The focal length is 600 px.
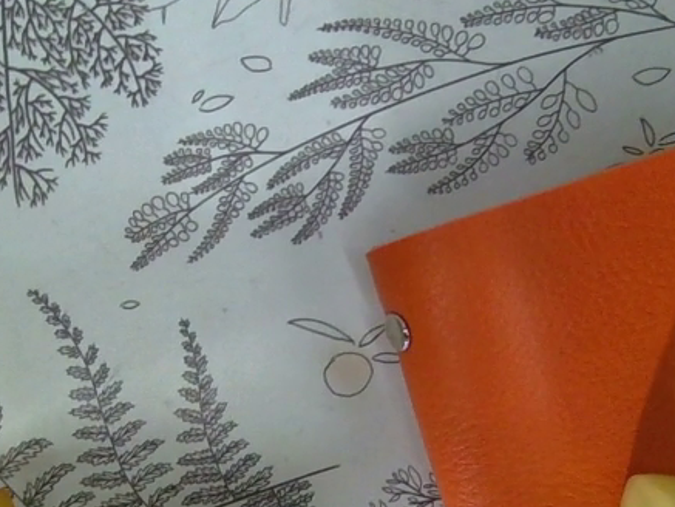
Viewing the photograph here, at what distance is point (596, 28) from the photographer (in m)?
0.113

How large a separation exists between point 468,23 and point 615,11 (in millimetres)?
26

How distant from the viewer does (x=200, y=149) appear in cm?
10.9

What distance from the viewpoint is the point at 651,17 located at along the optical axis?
113 mm

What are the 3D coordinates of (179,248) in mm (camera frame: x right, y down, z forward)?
(-28, -1, 107)

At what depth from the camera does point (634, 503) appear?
89mm

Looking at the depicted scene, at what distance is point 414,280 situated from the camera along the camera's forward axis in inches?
3.81

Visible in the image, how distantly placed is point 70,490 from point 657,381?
0.327ft

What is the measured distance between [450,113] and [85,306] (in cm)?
7.4

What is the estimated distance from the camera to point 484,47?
0.112 m

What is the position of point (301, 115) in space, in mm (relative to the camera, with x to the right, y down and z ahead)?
(-7, -25, 110)

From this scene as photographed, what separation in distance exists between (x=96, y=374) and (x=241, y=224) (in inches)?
1.48

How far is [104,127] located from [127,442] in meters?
0.057

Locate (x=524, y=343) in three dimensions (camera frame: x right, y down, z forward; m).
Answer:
(0.028, 0.014, 0.092)

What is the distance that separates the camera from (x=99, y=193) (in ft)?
0.354

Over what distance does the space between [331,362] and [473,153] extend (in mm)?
45

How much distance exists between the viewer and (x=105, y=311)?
0.106m

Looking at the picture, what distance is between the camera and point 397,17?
11.2 centimetres
